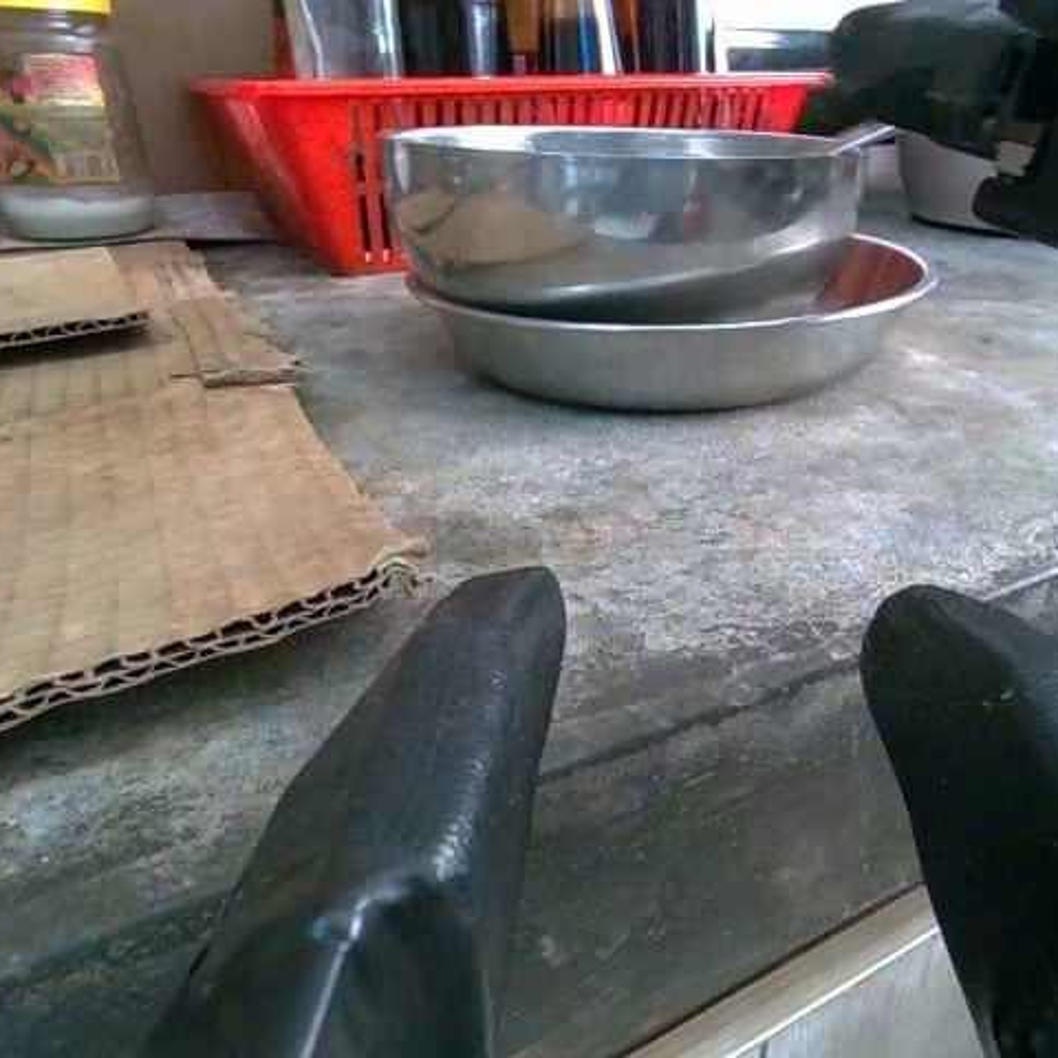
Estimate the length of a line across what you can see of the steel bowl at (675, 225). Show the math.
Physical size: about 13.3 cm
Edges: (393, 219), (854, 230)
Apparent size = sqrt((854 - 393)^2 + (230 - 219)^2) = 461 px
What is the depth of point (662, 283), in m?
0.230
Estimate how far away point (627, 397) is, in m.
0.245
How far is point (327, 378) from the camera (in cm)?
28.2
